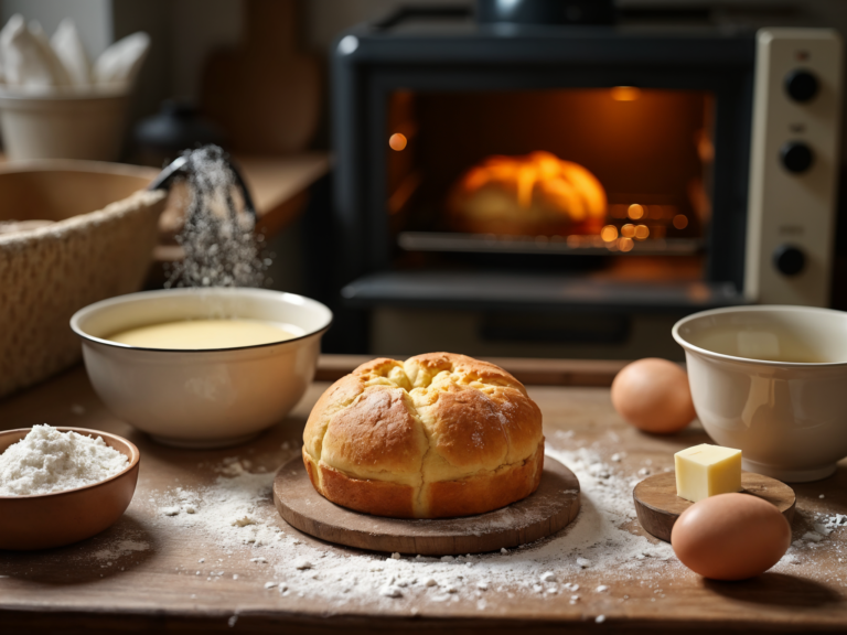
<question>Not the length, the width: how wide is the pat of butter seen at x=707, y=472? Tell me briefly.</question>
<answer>0.027 m wide.</answer>
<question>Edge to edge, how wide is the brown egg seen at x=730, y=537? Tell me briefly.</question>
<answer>About 0.040 m, judging by the image.</answer>
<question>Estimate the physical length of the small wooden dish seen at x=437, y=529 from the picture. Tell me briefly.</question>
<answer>0.151 m or so.</answer>
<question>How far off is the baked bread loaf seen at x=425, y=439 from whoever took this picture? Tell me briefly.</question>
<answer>Somewhere near 0.729 m.</answer>
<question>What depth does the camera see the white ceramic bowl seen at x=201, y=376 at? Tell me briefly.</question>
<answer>About 0.809 m from the camera.</answer>
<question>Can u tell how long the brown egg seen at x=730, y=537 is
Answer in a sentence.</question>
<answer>My estimate is 0.056 m.</answer>
